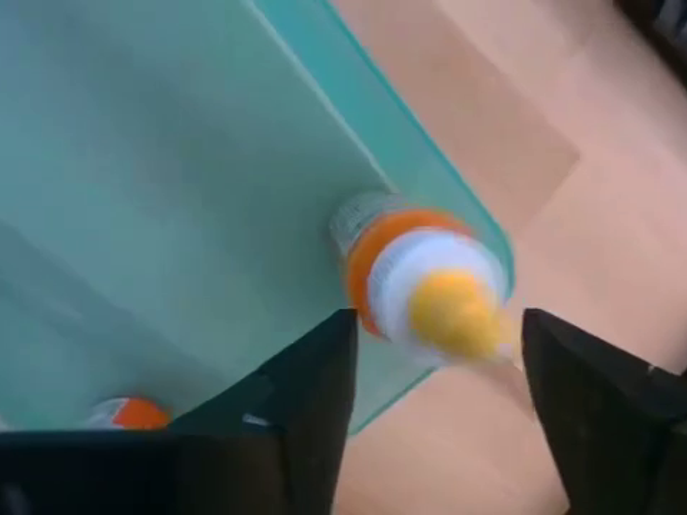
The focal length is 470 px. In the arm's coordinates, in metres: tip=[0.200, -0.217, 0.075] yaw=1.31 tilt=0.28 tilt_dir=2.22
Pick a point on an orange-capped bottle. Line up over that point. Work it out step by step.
Orange-capped bottle: at (415, 285)
Going straight down, the gripper lands at: (452, 335)
Offset right in the picture: about -0.011 m
Offset up in the picture: about 0.015 m
Picture right, in the arm's axes = (cos(yaw), sin(yaw)) = (cos(1.31), sin(1.31)) = (0.258, 0.966)
Picture up, in the arm's axes = (-sin(yaw), cos(yaw)) = (-0.966, 0.258)
Move = offset right * picture right + offset up * picture up = -0.011 * (0.258, 0.966) + 0.015 * (-0.966, 0.258) = (-0.017, -0.007) m
New position = tip + move = (0.200, -0.217) + (-0.017, -0.007) = (0.183, -0.224) m
Length of the move = sqrt((-0.017)^2 + (-0.007)^2) = 0.018 m
Lined up to begin with (within 0.02 m)? 0.018 < 0.02, so yes
